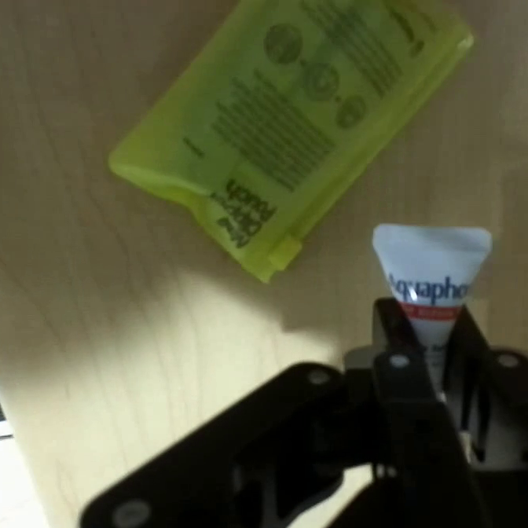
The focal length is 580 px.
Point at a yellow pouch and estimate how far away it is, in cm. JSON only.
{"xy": [302, 118], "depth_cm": 15.9}
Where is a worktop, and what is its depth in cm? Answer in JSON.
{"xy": [143, 368], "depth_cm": 20.0}
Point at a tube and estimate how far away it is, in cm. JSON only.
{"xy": [431, 266], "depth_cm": 15.1}
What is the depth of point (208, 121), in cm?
15.5
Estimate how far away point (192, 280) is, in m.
0.191
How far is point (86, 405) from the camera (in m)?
0.201
